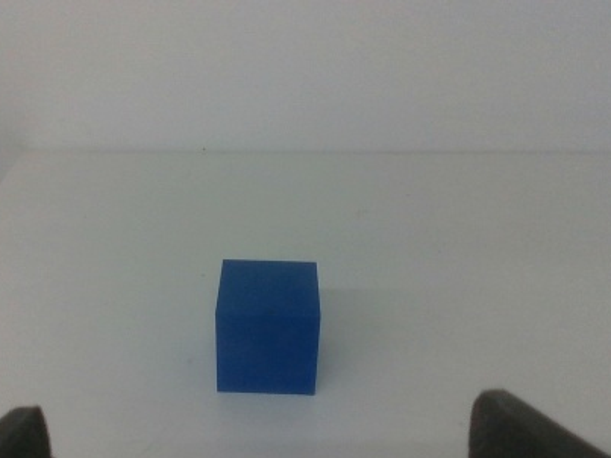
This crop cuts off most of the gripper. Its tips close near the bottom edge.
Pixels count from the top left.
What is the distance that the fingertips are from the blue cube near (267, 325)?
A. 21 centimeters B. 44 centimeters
A. 21 centimeters
